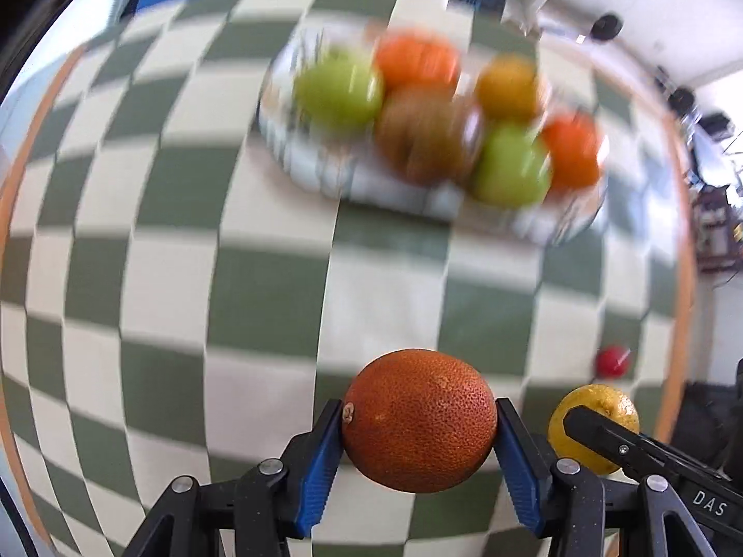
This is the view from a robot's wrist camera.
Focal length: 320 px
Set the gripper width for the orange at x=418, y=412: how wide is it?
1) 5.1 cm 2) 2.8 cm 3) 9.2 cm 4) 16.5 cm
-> 1
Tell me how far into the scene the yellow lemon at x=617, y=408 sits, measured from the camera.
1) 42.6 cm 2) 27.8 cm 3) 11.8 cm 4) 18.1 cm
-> 4
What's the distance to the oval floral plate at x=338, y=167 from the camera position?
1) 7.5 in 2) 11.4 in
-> 1
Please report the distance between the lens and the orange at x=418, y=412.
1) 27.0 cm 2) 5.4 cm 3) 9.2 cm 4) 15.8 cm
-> 3
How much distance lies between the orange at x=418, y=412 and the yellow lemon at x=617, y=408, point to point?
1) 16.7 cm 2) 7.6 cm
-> 1
